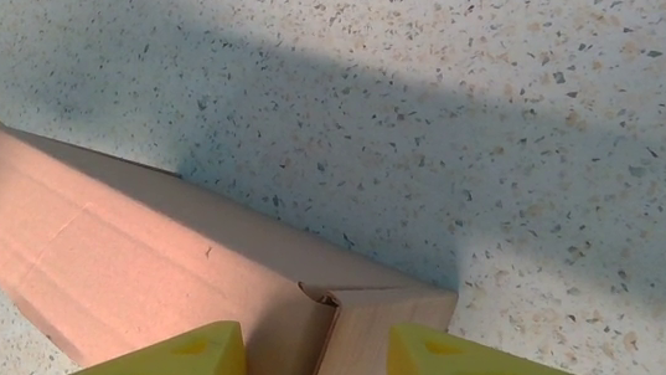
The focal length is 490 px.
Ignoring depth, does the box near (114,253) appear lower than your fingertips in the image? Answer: no
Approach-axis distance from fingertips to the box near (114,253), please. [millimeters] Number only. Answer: 29
